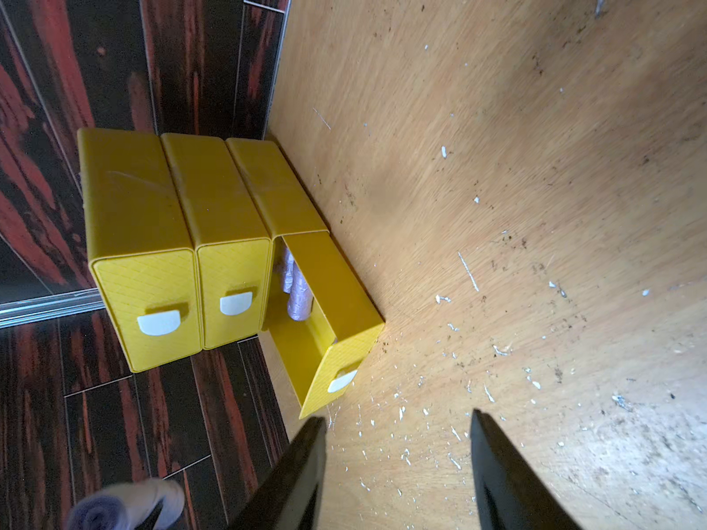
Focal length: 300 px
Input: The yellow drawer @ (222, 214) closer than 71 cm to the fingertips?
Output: yep
